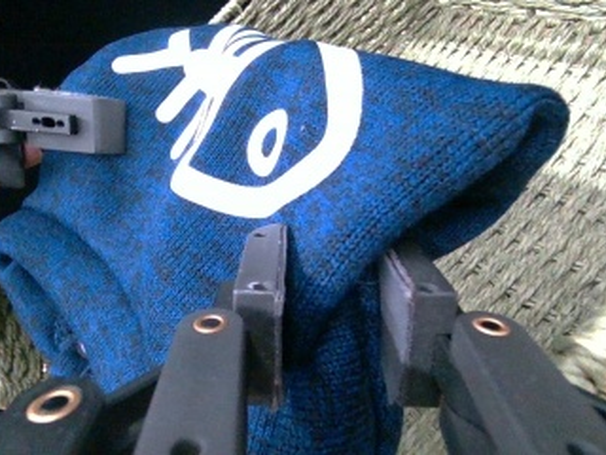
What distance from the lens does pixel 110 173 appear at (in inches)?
7.10

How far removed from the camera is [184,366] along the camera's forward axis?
2.24 inches

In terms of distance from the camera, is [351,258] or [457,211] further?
[457,211]

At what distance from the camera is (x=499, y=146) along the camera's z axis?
8.3 cm

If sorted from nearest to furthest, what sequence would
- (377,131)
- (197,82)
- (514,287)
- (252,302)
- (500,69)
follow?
(252,302), (377,131), (197,82), (514,287), (500,69)

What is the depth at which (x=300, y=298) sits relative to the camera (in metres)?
0.087

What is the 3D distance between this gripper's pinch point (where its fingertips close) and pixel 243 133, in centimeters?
5.2

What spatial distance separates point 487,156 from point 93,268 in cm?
15.6

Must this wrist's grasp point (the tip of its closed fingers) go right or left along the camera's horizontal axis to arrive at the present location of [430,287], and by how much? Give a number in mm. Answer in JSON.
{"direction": "right", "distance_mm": 19}

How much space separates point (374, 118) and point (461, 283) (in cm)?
13.9

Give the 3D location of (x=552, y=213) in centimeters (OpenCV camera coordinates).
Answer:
(12.0, -0.7, 20.2)

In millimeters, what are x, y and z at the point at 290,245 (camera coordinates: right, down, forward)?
(-3, 4, 93)

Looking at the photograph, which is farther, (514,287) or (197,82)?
(514,287)

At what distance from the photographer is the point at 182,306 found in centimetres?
11.9

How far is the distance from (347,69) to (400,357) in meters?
0.076

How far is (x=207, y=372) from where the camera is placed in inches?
2.21

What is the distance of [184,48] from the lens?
0.185 meters

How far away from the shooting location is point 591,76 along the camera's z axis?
23.2 cm

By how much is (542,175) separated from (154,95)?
19.5 centimetres

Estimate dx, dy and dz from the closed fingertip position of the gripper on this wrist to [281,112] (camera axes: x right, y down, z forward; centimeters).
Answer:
(-1.1, -4.2, 1.3)

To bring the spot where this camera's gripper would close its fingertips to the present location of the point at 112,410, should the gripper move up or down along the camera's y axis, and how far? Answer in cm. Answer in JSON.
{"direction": "down", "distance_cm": 1.9}

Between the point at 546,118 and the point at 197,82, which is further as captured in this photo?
the point at 197,82

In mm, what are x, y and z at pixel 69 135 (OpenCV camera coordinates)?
(-100, -39, 171)

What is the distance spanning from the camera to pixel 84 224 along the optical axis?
0.178 m

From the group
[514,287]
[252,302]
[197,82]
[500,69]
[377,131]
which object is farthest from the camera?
[500,69]

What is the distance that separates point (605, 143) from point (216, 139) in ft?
0.623
